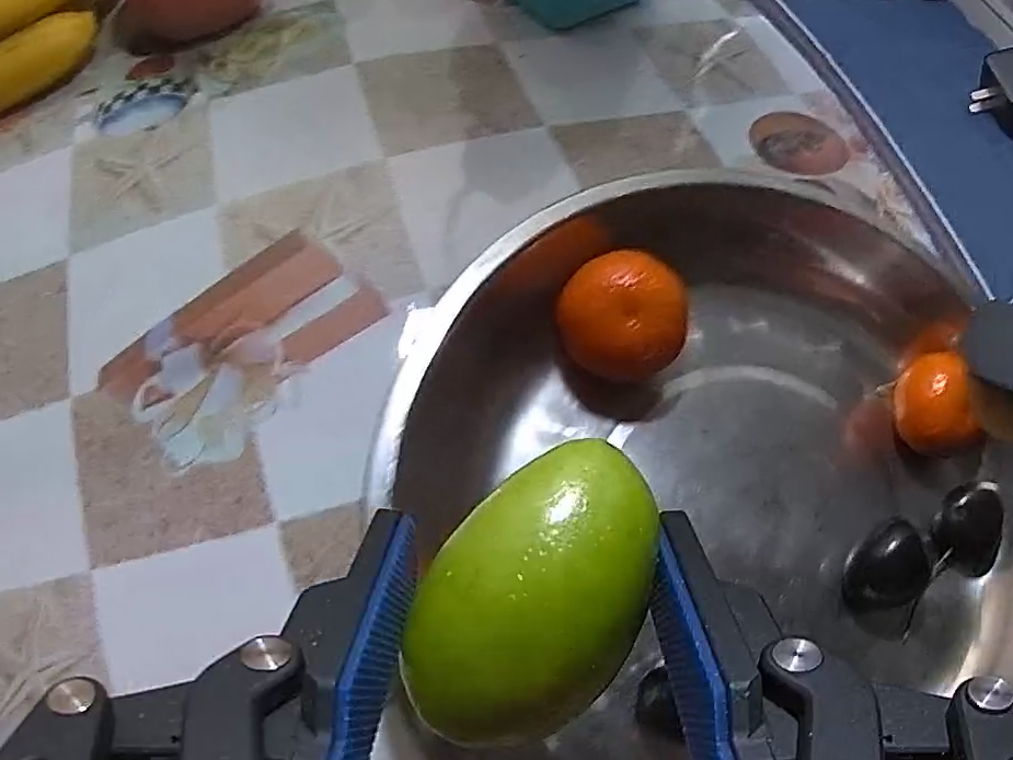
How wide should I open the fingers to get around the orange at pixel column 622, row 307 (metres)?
Something like 0.04 metres.
